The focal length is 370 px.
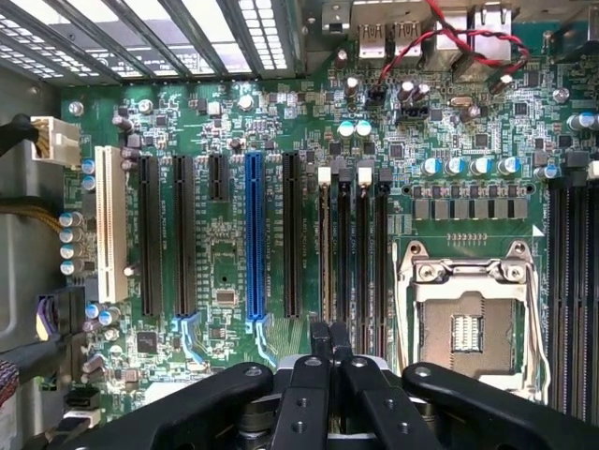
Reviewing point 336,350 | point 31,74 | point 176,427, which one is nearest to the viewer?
point 176,427

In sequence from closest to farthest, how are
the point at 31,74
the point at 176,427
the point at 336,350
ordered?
the point at 176,427
the point at 336,350
the point at 31,74

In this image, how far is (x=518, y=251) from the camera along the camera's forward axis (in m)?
0.199

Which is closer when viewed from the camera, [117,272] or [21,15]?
[21,15]

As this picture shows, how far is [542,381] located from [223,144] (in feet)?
0.714

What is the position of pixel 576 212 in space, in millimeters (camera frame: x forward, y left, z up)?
(193, -147, 9)

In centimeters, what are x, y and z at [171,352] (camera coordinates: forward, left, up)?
(21.3, 7.4, -7.1)

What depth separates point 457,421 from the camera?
9.4 cm

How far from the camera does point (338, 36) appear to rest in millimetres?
190

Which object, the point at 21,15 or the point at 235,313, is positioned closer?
the point at 21,15

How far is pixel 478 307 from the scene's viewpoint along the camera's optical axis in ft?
0.653

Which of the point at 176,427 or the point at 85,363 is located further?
the point at 85,363

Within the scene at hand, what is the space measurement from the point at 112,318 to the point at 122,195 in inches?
2.76

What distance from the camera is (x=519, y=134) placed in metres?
0.197

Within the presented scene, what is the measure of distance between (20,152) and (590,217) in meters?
0.307

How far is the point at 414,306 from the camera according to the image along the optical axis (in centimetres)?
20.0

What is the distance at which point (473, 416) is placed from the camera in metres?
0.089

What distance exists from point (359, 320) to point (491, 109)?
0.135m

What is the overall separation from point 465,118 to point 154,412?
7.56 inches

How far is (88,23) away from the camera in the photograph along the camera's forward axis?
0.147 meters

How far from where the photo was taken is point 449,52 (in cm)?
17.6

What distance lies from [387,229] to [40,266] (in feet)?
0.632

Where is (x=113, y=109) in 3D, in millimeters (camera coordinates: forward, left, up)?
(211, 107, 69)
